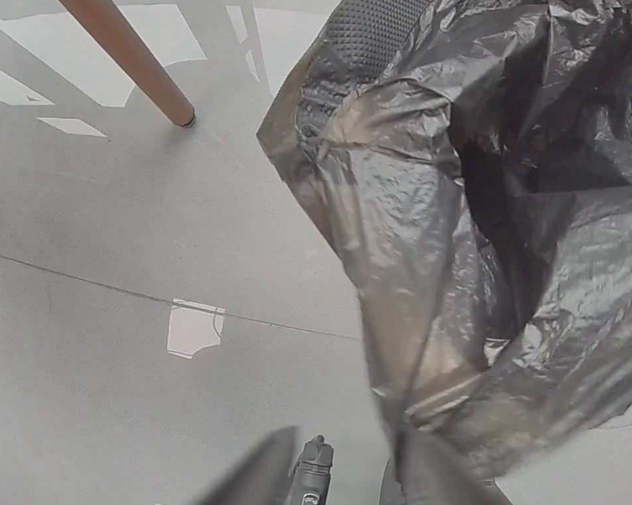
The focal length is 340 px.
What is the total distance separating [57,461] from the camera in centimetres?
34.4

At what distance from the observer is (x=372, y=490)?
32.6 centimetres

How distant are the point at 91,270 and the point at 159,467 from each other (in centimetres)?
23.9

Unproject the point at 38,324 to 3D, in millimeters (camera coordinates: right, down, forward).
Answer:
(-345, 86, 354)

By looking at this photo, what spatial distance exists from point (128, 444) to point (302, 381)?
22.7cm

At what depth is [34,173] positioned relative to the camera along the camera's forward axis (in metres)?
0.36

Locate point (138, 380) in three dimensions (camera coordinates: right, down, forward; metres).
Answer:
(-0.199, 0.141, 0.344)

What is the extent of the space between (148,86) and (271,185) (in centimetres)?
15.1

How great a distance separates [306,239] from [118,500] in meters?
0.41

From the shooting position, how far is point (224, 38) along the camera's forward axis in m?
0.36

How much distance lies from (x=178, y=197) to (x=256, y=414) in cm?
24.4

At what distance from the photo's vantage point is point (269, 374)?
339mm

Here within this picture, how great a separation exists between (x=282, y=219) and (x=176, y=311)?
5.85 inches

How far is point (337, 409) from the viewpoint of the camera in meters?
0.33

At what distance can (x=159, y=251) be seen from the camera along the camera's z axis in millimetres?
351

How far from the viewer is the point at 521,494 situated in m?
0.30

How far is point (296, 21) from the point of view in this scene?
359 millimetres

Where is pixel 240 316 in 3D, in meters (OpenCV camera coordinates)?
(-0.077, 0.065, 0.344)
